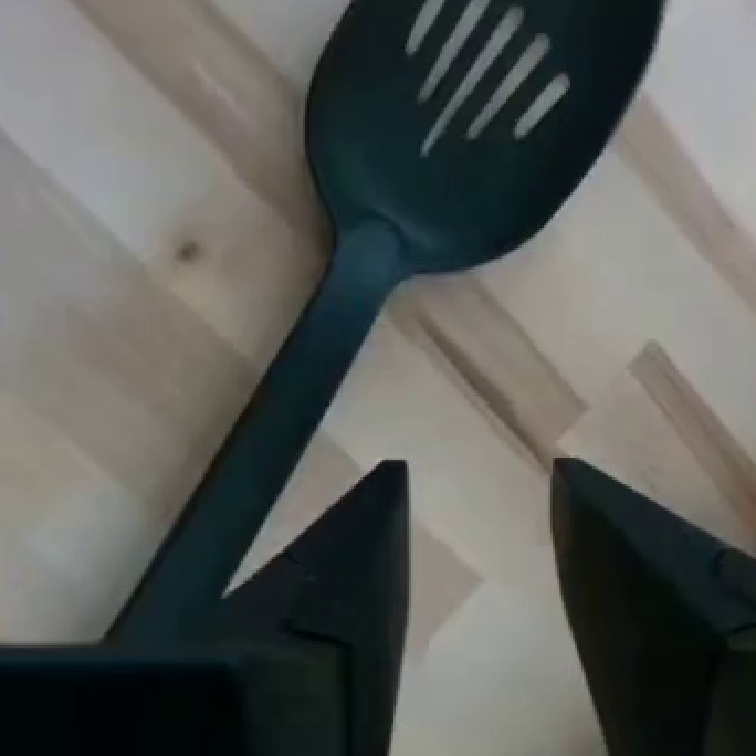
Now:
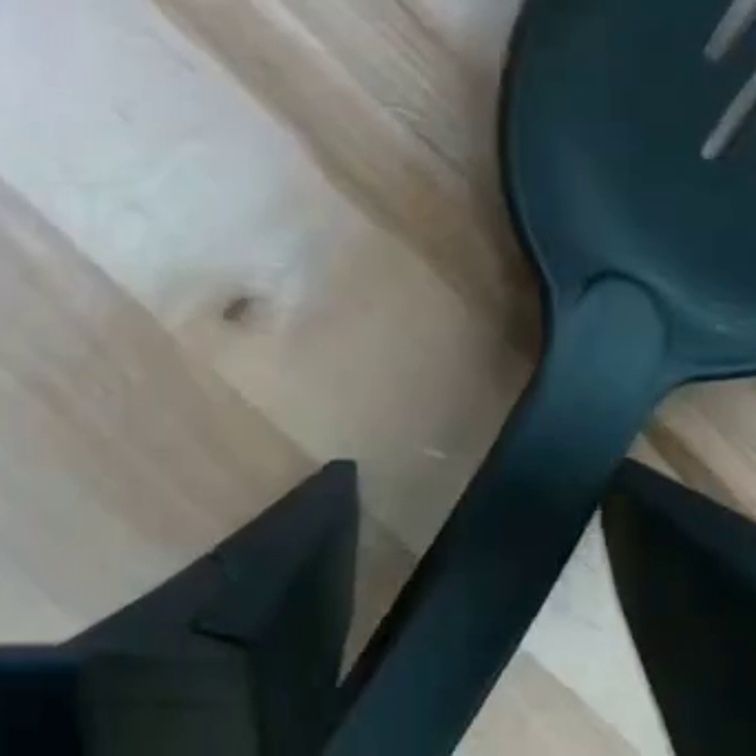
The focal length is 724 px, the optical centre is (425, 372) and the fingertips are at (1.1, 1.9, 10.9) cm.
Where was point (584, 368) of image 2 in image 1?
[355, 268]
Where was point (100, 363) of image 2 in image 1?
[107, 287]
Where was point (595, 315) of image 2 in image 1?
[361, 238]
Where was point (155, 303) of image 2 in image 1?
[140, 251]
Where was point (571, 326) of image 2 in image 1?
[347, 245]
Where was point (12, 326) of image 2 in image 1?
[57, 269]
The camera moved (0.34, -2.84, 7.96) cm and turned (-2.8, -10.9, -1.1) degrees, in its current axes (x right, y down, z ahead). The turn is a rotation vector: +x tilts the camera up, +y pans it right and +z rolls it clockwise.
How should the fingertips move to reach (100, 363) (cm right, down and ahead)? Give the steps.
Same point in image 1: (107, 287)
Lens distortion: small
Corrected for the turn = (107, 287) rotated by (2.8, 10.9, 1.1) degrees = (261, 253)
Parallax in x = 261 − 100 = 161 px
Pixels from centre = 261 − 425 = -164 px
Depth = (focal length × move right − pixels from centre × move ahead) / parallax = (724 × 0.34 − (-164) × 7.96) / 161 = (246.16 − (-1305.44)) / 161 = 1551.6 / 161 = 9.6 cm
Right of the camera = (x − centre x) × depth / focal length = (100 − 425) × 9.6 / 724 = -4.3 cm
Down from the camera = (y − centre y) × depth / focal length = (363 − 372) × 9.6 / 724 = -0.1 cm
Offset = (right, down, depth) − fingertips = (-4.3, -0.1, 9.6) − (1.1, 1.9, 10.9) = (-5.4, -2.0, -1.3) cm
Between the fingers? no
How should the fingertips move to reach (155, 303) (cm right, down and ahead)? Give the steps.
Same point in image 1: (140, 251)
Lens distortion: small
Corrected for the turn = (140, 251) rotated by (2.8, 10.9, 1.1) degrees = (290, 218)
Parallax in x = 290 − 155 = 135 px
Pixels from centre = 290 − 425 = -135 px
Depth = (focal length × move right − pixels from centre × move ahead) / parallax = (724 × 0.34 − (-135) × 7.96) / 135 = (246.16 − (-1074.6)) / 135 = 1320.76 / 135 = 9.8 cm
Right of the camera = (x − centre x) × depth / focal length = (155 − 425) × 9.8 / 724 = -3.7 cm
Down from the camera = (y − centre y) × depth / focal length = (303 − 372) × 9.8 / 724 = -0.9 cm
Offset = (right, down, depth) − fingertips = (-3.7, -0.9, 9.8) − (1.1, 1.9, 10.9) = (-4.8, -2.8, -1.1) cm
Between the fingers? no
